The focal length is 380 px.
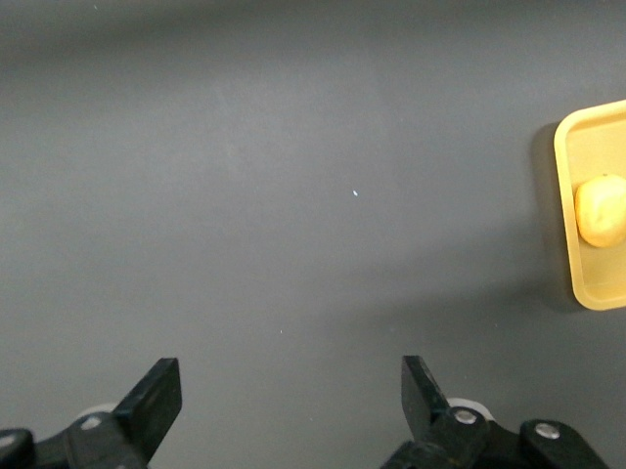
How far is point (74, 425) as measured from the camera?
10.5 cm

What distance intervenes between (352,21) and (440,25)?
113mm

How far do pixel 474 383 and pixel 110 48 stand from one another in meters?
0.689

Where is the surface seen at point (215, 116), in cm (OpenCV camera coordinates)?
(-13.5, -16.4, 50.8)

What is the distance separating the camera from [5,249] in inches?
21.47

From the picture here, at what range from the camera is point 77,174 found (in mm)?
526

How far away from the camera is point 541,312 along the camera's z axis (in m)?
0.530

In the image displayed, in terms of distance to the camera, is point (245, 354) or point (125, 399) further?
point (245, 354)

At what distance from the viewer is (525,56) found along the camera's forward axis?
19.02 inches

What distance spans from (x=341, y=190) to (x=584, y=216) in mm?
309

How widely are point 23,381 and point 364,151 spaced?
0.614m

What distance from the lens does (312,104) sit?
0.501m

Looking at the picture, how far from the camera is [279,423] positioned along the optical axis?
1.864 ft

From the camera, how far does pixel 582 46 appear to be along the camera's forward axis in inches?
18.87

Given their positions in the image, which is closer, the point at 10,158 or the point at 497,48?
the point at 497,48

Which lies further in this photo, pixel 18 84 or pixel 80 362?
pixel 80 362

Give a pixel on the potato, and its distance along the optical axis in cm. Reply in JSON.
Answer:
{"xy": [602, 207], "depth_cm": 46.1}

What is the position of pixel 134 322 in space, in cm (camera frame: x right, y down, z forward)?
(-26.7, 12.4, 55.4)
